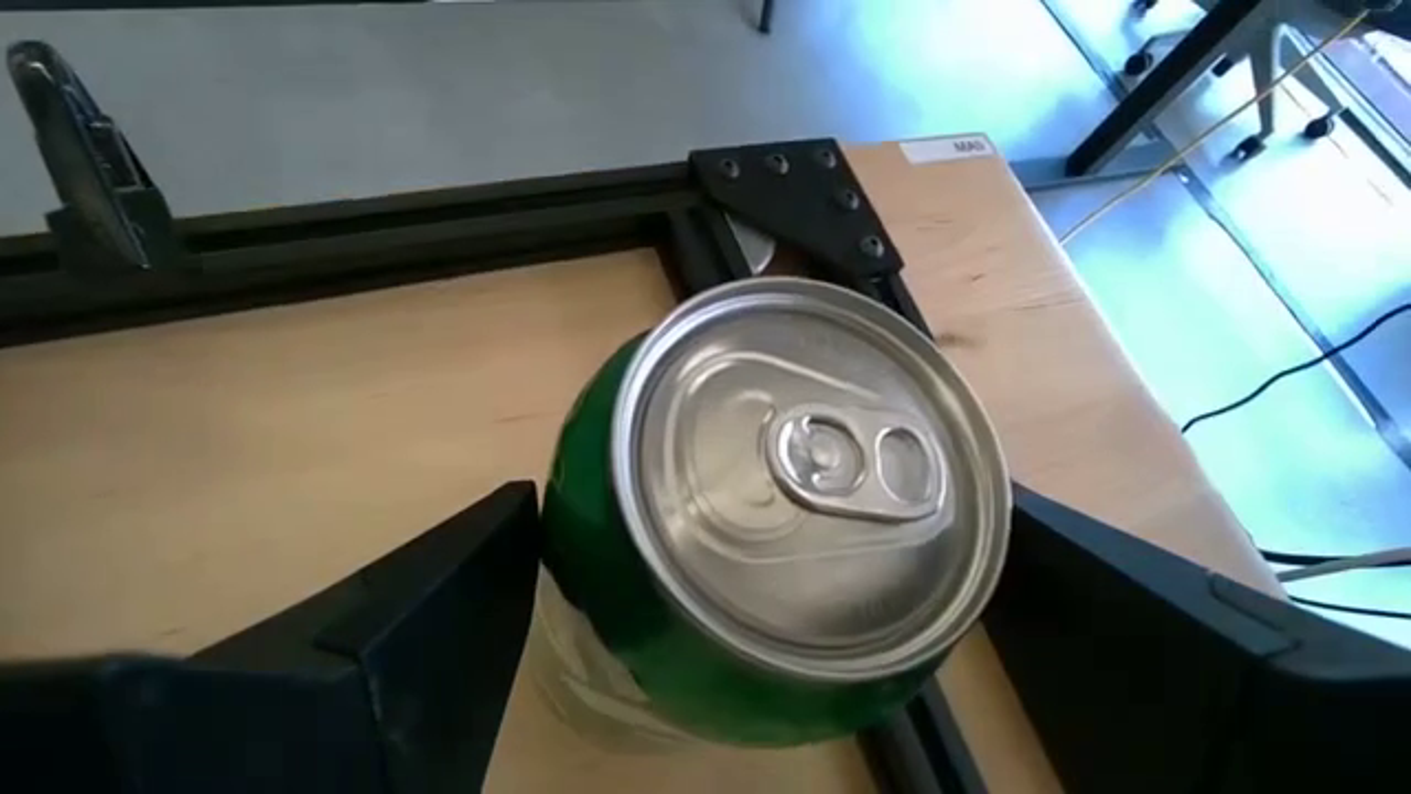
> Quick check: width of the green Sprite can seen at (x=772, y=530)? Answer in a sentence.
To fit around the green Sprite can seen at (x=772, y=530), the fingers should spread 6.3 centimeters.
